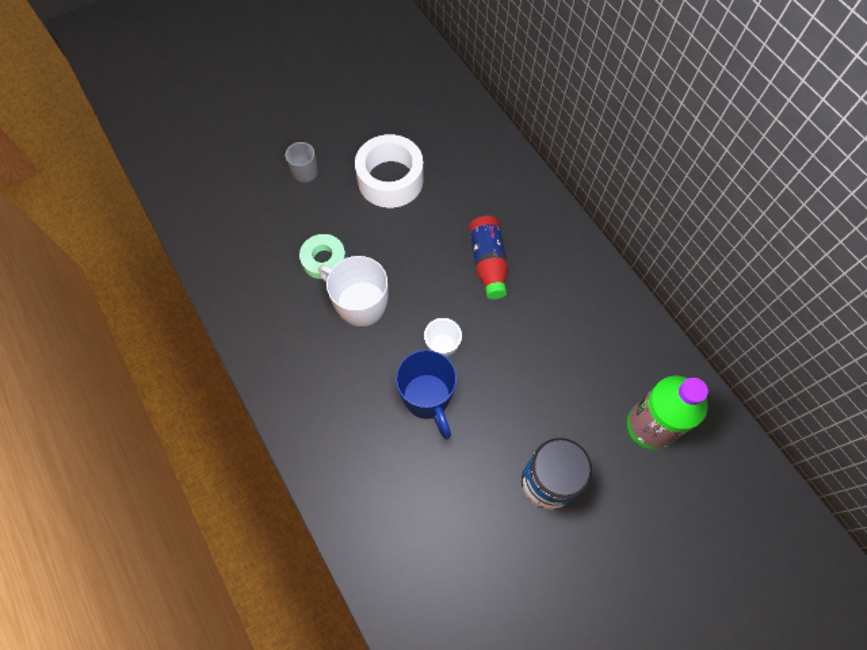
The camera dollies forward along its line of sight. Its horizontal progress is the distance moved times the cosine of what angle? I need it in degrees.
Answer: 67
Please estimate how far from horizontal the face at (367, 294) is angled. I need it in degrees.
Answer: 0
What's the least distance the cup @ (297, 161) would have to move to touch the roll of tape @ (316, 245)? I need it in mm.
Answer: 114
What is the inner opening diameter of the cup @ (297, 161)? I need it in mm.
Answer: 42
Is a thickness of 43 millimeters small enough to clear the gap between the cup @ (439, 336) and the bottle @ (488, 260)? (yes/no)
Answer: yes
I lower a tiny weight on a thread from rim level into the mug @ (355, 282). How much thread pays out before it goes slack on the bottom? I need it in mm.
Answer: 70
